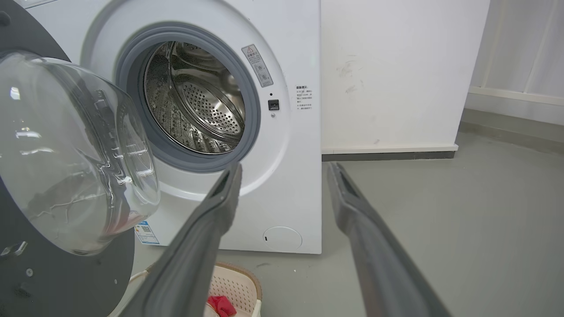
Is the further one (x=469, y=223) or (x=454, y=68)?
(x=454, y=68)

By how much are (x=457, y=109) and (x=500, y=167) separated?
1.128 ft

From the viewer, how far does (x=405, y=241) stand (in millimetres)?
685

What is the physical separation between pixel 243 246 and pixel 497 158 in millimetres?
1263

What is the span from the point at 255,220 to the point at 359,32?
2.675 feet

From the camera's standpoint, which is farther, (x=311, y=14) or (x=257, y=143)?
(x=257, y=143)

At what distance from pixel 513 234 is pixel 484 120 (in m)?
0.917

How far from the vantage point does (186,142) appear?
2.612ft

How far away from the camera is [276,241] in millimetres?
642

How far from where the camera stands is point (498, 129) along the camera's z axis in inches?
49.33

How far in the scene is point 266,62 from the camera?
41.9 centimetres

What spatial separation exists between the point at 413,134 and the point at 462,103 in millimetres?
232

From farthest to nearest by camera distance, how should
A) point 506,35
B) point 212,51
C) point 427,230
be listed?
point 506,35 → point 427,230 → point 212,51

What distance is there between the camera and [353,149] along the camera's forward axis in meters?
1.092

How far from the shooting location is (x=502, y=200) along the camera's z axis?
785 mm

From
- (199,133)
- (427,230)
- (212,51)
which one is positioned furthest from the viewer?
(199,133)

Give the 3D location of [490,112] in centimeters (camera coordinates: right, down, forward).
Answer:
(127.2, -26.7, 125.7)

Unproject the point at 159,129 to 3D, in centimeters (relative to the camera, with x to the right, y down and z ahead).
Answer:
(-33.3, -7.6, 59.8)

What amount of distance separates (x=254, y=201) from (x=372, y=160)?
0.780m

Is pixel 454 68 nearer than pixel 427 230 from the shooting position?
No

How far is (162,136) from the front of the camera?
60.1 centimetres

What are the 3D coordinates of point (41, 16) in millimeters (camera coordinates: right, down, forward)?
(-484, -284, 406)

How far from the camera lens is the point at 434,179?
93.8 centimetres
